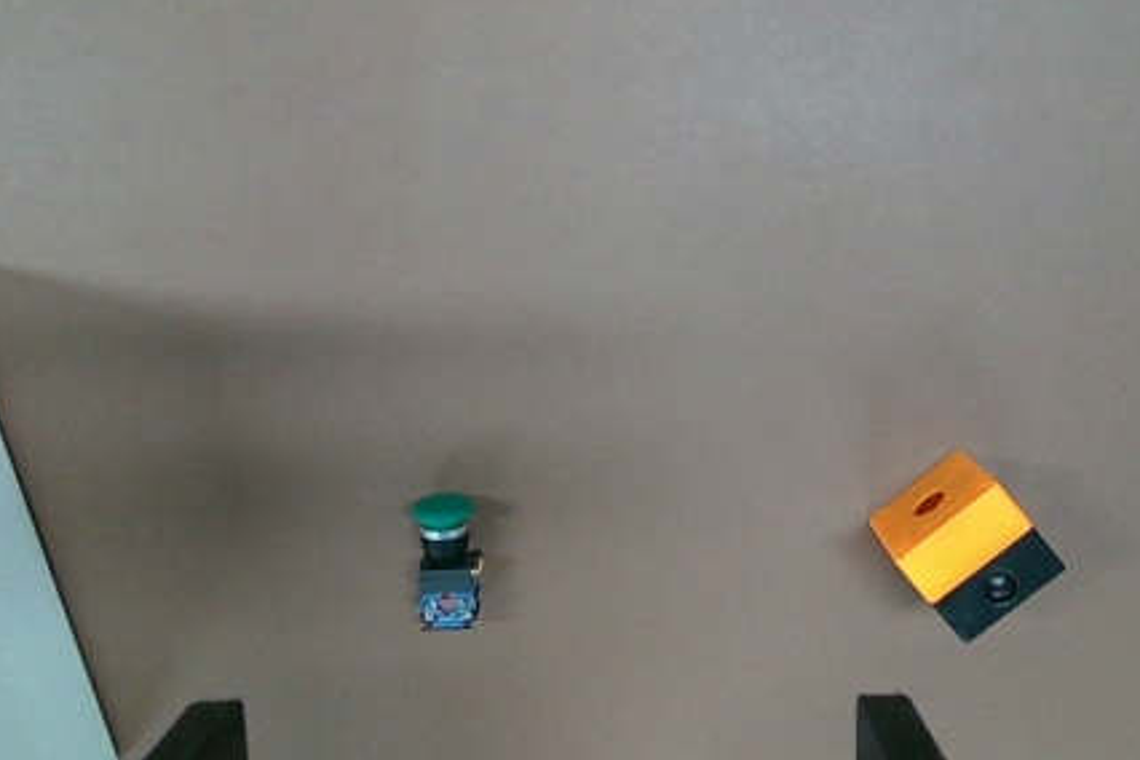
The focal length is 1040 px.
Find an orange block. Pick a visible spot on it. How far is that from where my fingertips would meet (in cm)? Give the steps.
Where the fingertips would meet: pixel (550, 715), depth ≈ 16.4 cm
Orange block: pixel (954, 520), depth ≈ 57.3 cm
Forward = object depth - fingertip depth = 57.3 - 16.4 = 40.9 cm
Right of the fingertips ≈ 19.7 cm
Down from the fingertips ≈ 4.1 cm
Straight-line distance = √(forward² + right² + down²) = √(40.9² + 19.7² + 4.1²) = 45.6 cm
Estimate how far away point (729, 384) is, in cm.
63.6
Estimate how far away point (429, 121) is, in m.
0.61
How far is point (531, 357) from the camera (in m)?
0.64
